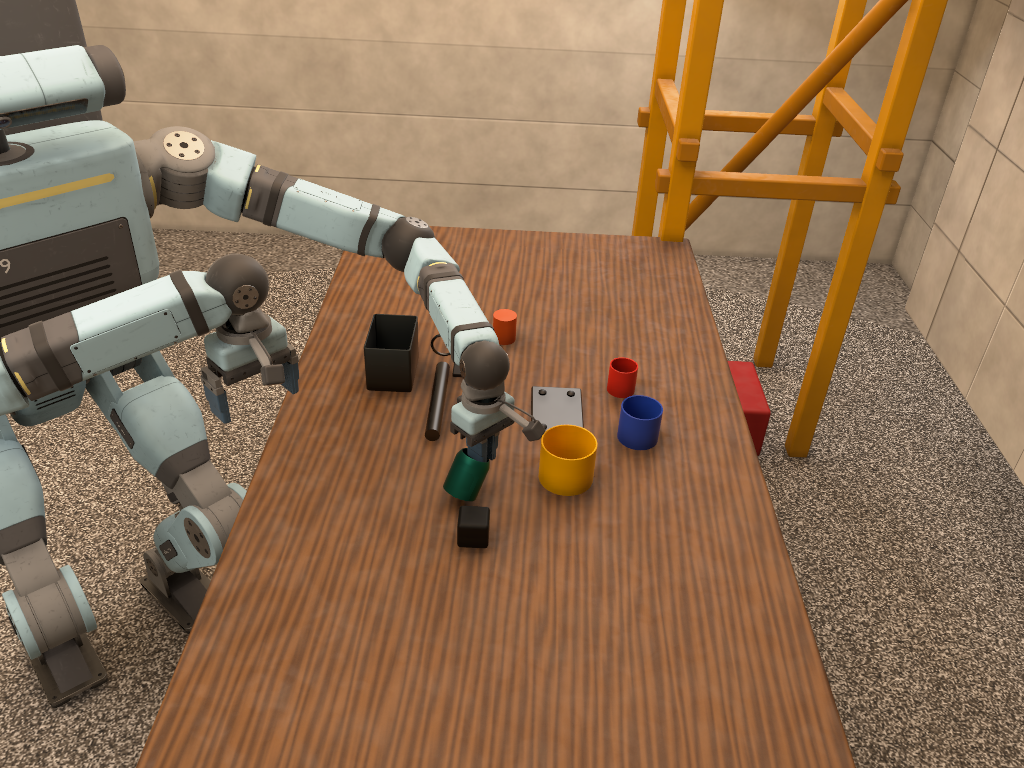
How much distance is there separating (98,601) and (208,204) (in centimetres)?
115.9

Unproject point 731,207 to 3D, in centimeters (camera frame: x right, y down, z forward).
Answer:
(93.7, -75.4, 372.9)

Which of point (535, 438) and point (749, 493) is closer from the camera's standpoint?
point (535, 438)

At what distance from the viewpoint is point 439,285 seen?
1.477 metres

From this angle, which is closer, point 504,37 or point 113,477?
point 113,477

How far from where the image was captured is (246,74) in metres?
3.456

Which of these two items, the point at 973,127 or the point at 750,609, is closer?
the point at 750,609

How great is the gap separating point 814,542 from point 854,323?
4.274ft

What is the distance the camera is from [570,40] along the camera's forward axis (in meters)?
3.351

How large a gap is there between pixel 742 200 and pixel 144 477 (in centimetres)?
258.2

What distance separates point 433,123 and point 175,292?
105.60 inches

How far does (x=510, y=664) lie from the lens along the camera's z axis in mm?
1210

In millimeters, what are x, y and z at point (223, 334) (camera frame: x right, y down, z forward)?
(-367, -63, 1113)

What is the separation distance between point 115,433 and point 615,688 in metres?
2.055

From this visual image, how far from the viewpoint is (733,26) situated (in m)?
3.307

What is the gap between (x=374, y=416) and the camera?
1.652 metres

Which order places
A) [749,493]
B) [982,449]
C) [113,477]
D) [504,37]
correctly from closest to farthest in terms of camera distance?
[749,493] < [113,477] < [982,449] < [504,37]

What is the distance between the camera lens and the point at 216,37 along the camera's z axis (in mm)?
3377

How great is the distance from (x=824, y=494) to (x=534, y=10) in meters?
2.051

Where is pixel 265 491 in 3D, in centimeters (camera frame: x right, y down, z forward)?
(-41.6, 18.1, 147.3)

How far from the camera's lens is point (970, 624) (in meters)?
2.223

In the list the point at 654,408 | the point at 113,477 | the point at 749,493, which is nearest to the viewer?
the point at 749,493

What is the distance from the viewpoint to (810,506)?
2.558 metres
